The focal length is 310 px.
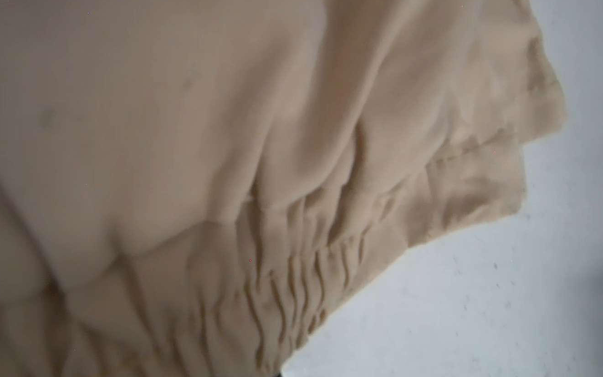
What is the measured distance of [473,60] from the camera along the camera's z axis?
6.52 inches

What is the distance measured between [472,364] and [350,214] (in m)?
0.12

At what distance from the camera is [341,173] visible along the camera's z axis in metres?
0.11

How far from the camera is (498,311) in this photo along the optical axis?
7.28 inches

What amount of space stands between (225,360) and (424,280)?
0.334 feet

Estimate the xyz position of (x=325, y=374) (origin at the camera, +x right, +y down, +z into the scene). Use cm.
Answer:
(0.8, 6.4, 11.6)

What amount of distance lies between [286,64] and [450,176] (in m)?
0.10

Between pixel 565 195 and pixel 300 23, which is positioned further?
pixel 565 195

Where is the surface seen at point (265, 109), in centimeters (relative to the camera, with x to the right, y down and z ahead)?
(-1.1, -2.2, 9.2)

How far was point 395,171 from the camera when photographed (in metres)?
0.13

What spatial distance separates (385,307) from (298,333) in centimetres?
4.9

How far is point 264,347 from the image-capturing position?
85mm

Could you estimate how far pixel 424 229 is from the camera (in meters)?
0.14

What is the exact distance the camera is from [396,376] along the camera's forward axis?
5.46 inches

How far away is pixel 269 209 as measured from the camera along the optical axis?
0.10m

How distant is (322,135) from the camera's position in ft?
0.34

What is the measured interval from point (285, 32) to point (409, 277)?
10.7 cm

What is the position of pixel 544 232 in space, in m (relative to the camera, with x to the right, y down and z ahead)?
(0.145, 0.025, 0.214)

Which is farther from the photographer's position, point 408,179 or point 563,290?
point 563,290

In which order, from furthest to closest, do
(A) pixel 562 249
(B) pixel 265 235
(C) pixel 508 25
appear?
1. (A) pixel 562 249
2. (C) pixel 508 25
3. (B) pixel 265 235

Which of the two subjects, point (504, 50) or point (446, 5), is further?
point (504, 50)

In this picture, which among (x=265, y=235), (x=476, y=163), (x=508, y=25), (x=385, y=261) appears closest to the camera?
(x=265, y=235)
